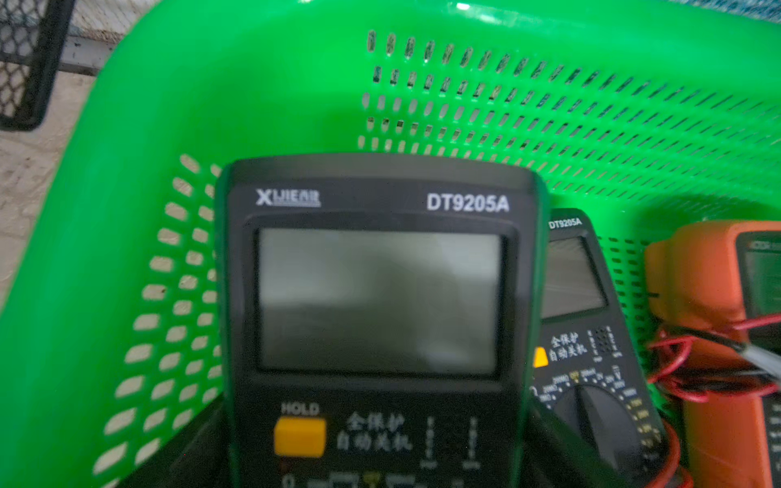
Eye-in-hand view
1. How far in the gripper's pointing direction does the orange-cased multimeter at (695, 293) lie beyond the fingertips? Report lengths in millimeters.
50 mm.
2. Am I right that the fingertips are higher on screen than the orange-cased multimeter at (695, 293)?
No.
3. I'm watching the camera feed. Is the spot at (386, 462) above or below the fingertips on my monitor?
Below.
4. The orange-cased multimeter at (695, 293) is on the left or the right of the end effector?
Right.
